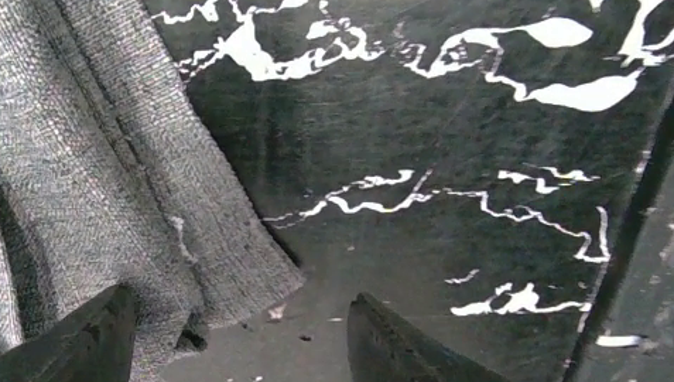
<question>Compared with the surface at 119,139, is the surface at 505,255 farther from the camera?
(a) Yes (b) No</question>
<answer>(a) Yes</answer>
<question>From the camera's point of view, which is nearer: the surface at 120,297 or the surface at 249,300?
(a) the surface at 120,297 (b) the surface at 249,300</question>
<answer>(a) the surface at 120,297</answer>
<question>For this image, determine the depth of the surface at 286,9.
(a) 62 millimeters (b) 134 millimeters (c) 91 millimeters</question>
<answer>(b) 134 millimeters</answer>
